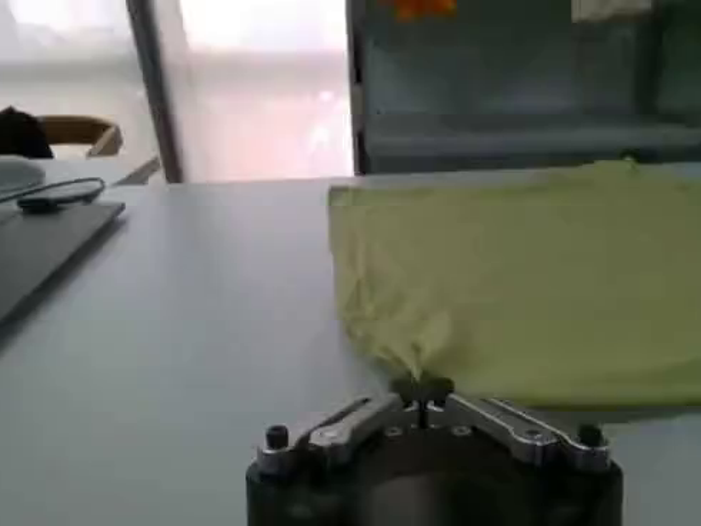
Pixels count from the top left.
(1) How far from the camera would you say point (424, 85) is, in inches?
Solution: About 57.5 inches
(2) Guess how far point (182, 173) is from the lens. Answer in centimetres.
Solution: About 183.5 centimetres
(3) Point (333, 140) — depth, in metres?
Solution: About 1.745 metres
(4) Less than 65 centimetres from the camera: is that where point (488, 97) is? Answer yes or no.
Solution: No
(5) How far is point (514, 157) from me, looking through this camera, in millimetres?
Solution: About 1510 millimetres
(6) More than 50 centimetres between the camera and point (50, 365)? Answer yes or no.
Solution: No
